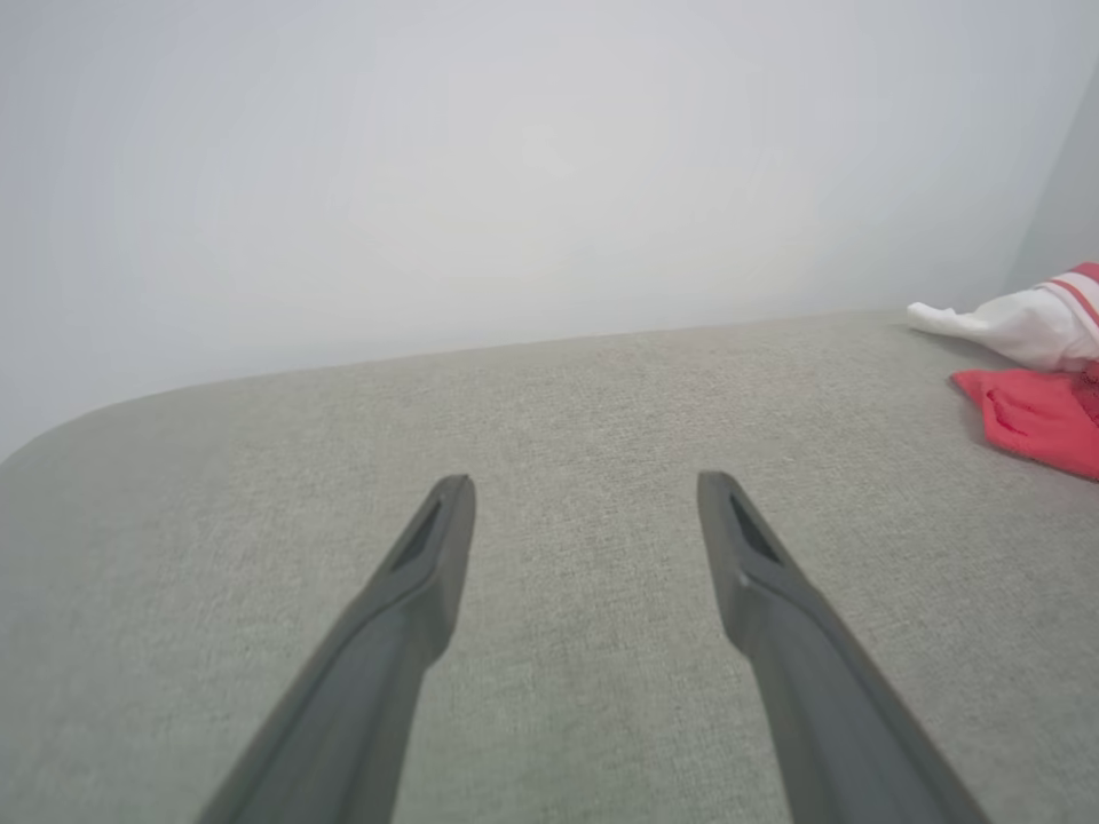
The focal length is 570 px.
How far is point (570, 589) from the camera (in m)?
0.221
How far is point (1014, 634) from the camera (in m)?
0.200
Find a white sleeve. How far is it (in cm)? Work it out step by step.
Position in the image: (1025, 324)
Edges: (1000, 354), (1022, 291)
Apparent span = √((1022 - 1000)² + (354 - 291)²) = 67 px
Real span ≈ 4.2 cm
Depth = focal length × real span / apparent span = 570 × 4.2 / 67 = 35.7 cm
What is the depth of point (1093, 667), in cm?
19.0
